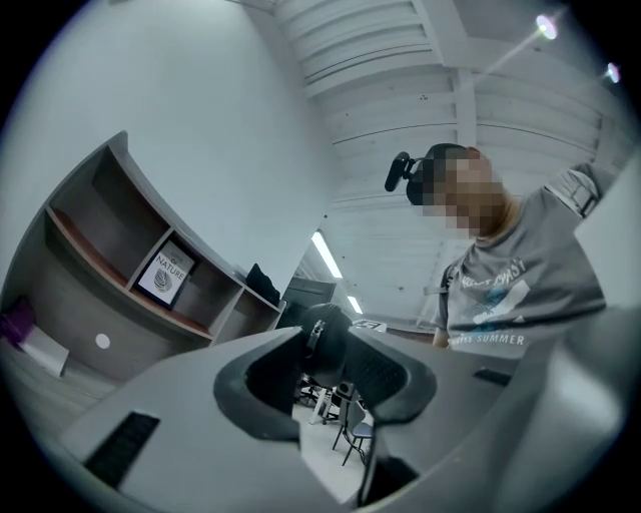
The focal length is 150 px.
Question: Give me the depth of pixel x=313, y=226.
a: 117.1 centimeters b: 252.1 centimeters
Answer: a

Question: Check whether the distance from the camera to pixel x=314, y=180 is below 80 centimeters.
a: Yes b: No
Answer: b

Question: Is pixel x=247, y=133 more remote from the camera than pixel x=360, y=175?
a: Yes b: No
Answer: b

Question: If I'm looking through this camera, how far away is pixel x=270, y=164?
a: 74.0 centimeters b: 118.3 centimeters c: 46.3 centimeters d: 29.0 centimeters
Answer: a

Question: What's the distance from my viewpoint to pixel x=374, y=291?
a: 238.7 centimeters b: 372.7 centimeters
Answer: b

